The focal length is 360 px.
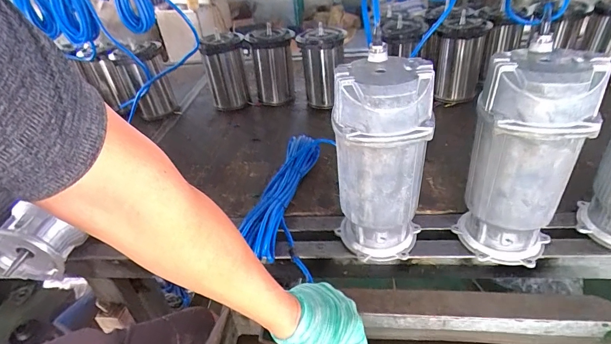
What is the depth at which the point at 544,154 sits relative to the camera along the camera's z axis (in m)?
0.440

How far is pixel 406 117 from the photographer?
425 millimetres

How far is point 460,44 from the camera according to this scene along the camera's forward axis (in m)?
0.942

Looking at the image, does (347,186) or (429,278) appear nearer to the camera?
(347,186)

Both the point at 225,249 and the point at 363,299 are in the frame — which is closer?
the point at 225,249

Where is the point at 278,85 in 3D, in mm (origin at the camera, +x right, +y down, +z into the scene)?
(-86, -281, 1163)

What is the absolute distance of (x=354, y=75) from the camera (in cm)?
45.2

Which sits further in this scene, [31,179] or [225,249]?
[225,249]

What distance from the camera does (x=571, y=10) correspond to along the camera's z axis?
91.9 cm

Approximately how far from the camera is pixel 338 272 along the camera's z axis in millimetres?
616

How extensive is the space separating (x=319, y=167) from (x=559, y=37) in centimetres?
76.9

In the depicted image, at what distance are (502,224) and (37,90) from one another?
1.823 ft

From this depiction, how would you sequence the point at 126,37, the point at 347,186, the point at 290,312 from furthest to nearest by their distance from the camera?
1. the point at 126,37
2. the point at 347,186
3. the point at 290,312

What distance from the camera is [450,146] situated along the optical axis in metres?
0.806

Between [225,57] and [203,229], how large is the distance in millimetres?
874

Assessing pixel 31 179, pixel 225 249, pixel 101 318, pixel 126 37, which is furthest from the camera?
pixel 126 37

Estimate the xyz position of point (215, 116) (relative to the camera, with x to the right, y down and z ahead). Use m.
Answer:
(-0.291, -0.178, 1.151)

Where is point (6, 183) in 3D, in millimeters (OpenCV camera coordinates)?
(-190, 7, 227)

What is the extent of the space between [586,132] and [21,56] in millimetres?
538

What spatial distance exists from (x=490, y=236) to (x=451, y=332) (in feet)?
0.513

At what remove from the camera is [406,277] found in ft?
2.000

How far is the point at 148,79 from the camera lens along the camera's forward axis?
109.3cm

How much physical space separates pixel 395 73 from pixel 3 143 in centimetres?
38.6
